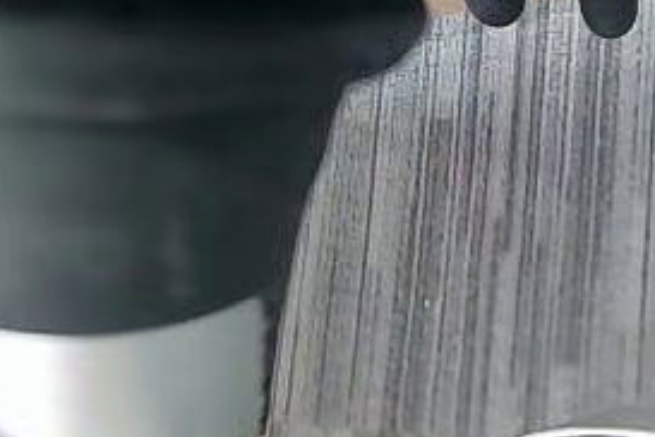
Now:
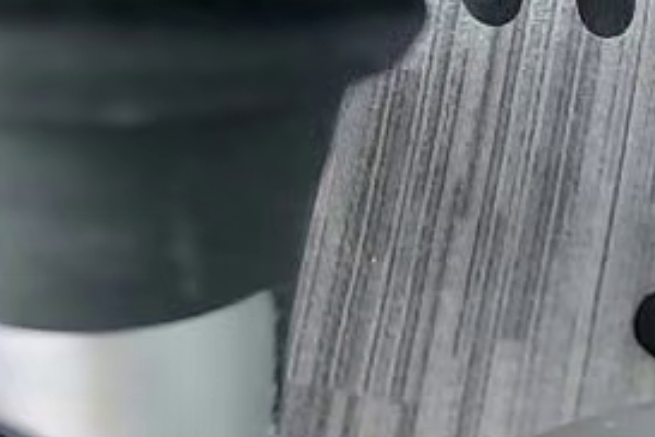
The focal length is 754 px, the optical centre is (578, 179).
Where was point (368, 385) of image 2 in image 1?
[433, 425]
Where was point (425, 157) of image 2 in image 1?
[464, 200]
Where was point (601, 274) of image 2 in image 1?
[644, 291]
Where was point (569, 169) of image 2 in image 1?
[601, 192]
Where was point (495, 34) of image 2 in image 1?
[516, 70]
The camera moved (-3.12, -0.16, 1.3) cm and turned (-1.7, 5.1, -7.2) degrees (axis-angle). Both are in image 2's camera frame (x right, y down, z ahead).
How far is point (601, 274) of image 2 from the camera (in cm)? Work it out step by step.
Same point in image 1: (644, 291)
Lens distortion: small
Corrected for the turn = (644, 291) rotated by (1.7, -5.1, 7.2) degrees = (564, 271)
Shift in x = 564 - 601 = -37 px
Pixels from centre = 564 - 578 = -14 px
Depth = (focal length × move right - pixels from centre × move ahead) / shift = (754 × (-3.12) - (-14) × 1.3) / (-37) = (-2352.48 - (-18.2)) / (-37) = -2334.28 / (-37) = 63.1 cm
